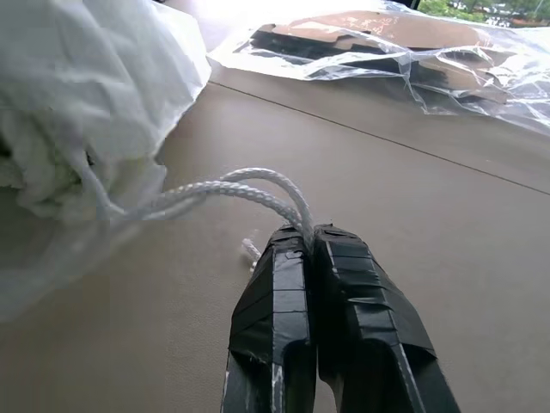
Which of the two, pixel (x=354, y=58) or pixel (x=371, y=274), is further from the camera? Pixel (x=354, y=58)
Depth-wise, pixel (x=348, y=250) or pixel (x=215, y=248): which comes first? Pixel (x=348, y=250)
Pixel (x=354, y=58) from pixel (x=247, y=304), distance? Around 25.3 centimeters
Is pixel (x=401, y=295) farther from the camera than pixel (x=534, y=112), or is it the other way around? Pixel (x=534, y=112)
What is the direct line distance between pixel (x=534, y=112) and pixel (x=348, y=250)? Around 26.2 centimeters
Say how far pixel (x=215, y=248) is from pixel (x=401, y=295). Around 9.0 centimeters
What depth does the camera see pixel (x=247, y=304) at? Around 6.7 centimeters
